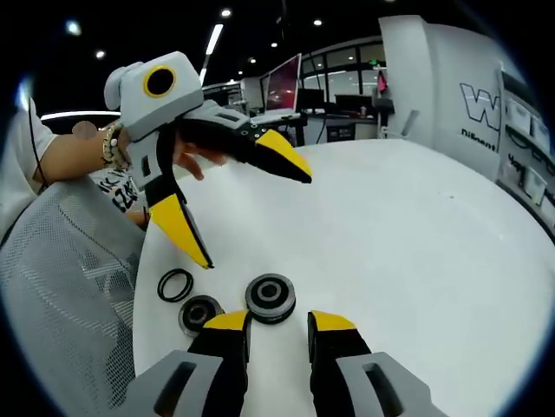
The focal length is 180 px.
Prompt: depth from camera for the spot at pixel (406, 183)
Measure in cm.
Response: 32.8 centimetres

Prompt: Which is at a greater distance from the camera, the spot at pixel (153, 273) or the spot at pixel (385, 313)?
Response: The spot at pixel (153, 273)

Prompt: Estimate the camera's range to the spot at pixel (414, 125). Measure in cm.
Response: 141.0 centimetres

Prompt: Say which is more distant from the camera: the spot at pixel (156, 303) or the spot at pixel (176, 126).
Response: The spot at pixel (156, 303)

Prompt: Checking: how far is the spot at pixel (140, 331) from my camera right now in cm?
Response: 12.0 centimetres

